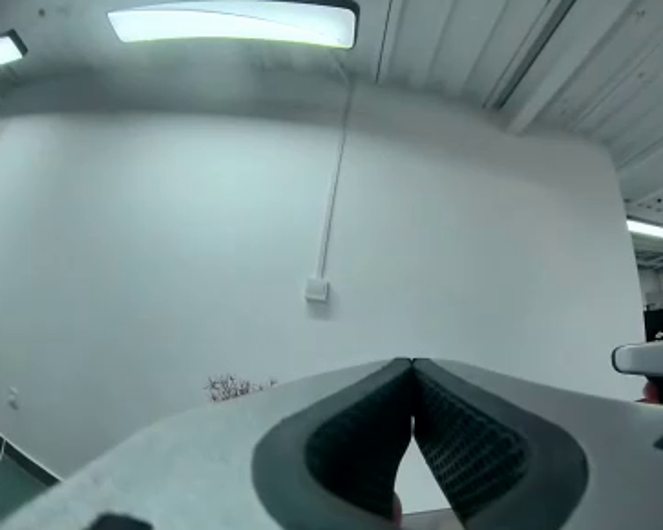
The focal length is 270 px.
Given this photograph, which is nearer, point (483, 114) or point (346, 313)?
point (346, 313)

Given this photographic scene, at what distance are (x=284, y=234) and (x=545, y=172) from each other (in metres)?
1.60

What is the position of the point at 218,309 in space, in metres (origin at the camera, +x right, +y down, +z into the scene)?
(-0.497, 0.199, 1.236)

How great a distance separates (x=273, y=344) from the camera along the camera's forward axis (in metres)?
1.19

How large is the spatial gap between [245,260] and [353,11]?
111.5 cm

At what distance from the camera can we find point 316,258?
1.26 metres

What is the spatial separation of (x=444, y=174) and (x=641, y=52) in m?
1.46

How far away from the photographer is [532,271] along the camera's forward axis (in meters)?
1.18

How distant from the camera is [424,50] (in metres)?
1.19

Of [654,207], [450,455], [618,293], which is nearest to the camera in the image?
[450,455]

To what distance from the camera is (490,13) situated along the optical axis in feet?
2.80

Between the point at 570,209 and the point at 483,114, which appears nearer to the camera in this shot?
the point at 570,209

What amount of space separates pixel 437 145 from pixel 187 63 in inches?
70.84

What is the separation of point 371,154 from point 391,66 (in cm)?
61.0

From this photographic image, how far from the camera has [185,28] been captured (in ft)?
3.11

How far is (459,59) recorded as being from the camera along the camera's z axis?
1178mm

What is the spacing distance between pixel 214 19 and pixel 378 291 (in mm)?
1374

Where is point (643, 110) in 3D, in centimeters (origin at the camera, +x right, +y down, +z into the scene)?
(212.7, -104.6, 92.5)

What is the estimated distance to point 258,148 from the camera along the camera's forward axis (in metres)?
1.41

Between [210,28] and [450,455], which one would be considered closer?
[450,455]

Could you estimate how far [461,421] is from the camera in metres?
0.07

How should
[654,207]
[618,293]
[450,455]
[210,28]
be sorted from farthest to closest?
1. [654,207]
2. [618,293]
3. [210,28]
4. [450,455]

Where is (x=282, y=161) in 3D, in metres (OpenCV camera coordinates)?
(-0.270, -0.521, 1.387)
